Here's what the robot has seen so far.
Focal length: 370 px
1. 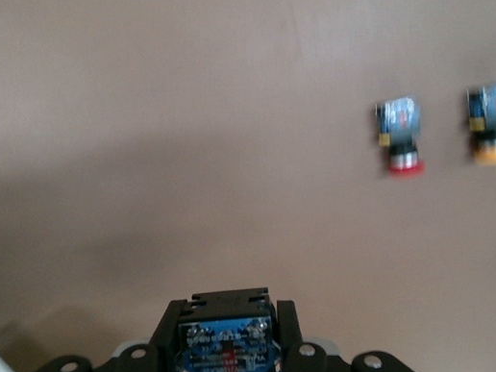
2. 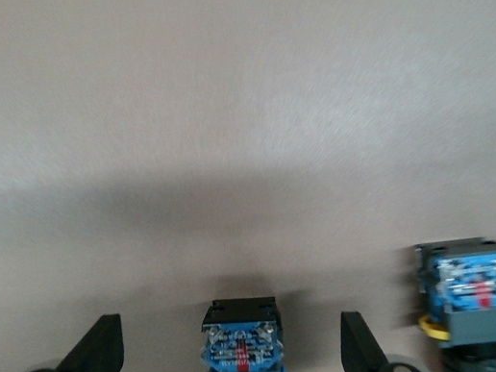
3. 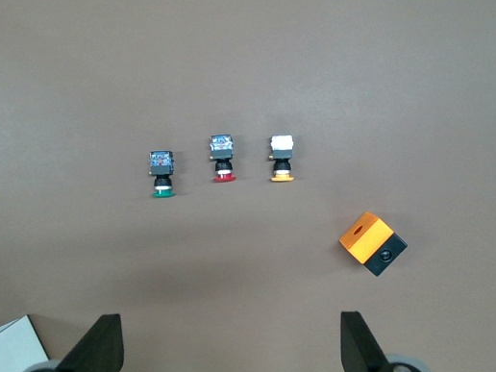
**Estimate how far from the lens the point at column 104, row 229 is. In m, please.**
0.673

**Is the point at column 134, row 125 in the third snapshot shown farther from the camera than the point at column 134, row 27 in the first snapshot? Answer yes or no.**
Yes

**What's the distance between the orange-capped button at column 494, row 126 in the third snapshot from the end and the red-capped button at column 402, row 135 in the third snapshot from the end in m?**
0.104

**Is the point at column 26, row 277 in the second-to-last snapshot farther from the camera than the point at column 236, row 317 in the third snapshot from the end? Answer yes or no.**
Yes

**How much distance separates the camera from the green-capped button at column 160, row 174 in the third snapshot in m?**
0.633

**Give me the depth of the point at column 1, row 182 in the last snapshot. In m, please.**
0.671

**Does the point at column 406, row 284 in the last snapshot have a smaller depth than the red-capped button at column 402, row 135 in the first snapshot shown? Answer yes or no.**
No

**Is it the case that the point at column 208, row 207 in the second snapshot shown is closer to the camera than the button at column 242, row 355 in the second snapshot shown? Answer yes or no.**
No

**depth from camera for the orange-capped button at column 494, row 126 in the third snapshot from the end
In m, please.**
0.383

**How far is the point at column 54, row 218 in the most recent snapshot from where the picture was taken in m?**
0.674

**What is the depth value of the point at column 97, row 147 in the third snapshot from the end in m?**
0.395

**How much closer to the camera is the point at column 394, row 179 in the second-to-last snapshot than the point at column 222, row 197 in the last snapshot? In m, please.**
0.481

